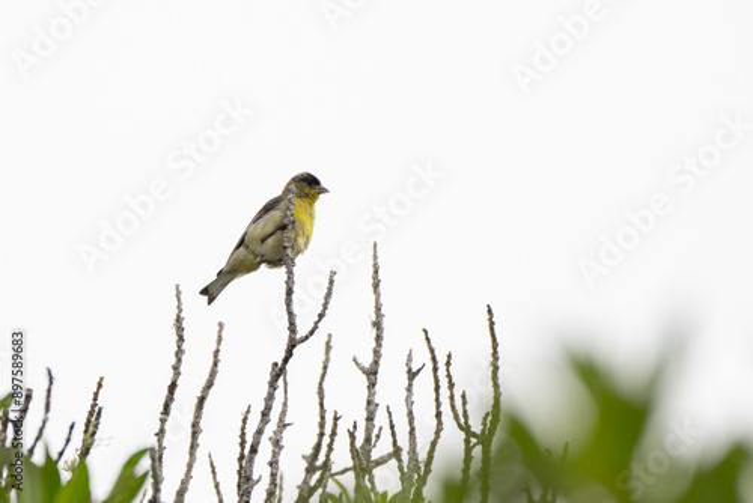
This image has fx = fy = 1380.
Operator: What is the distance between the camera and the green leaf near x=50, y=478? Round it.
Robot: about 88 cm
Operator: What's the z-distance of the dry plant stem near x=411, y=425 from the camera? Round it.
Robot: about 94 cm
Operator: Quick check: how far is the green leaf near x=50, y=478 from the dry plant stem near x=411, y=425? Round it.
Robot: about 24 cm
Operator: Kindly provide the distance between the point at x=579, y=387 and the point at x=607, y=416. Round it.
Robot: about 2 cm
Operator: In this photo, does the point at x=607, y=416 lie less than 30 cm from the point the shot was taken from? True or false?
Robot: false
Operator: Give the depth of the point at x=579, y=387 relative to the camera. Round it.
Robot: about 76 cm
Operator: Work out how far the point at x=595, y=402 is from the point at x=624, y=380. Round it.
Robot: about 2 cm
